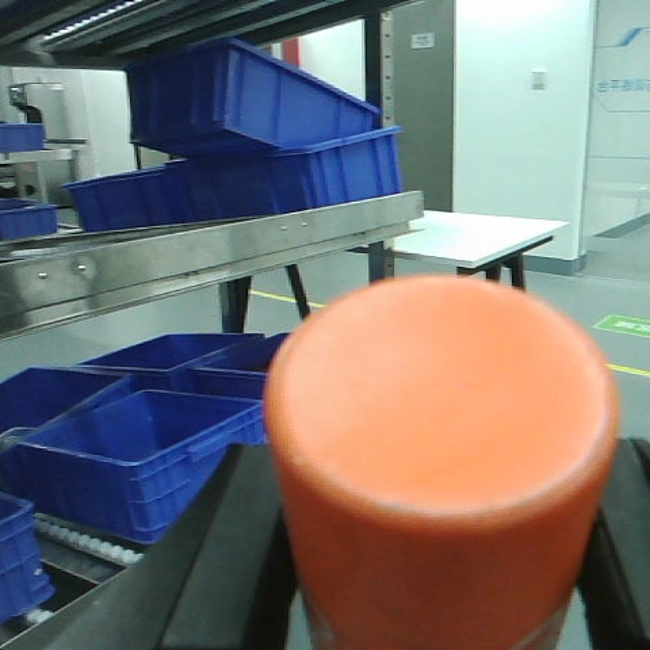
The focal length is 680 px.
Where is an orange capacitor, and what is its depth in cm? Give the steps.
Pixel: (442, 448)
Endpoints: (275, 462), (611, 462)
Size in the image = 611 - 275 = 336 px
True size ≈ 3.8 cm
Distance = focal length × true size / size in the image = 680 × 3.8 / 336 = 7.7 cm
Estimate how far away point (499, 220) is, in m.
2.751
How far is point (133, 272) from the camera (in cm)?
90.8
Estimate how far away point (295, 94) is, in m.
1.274
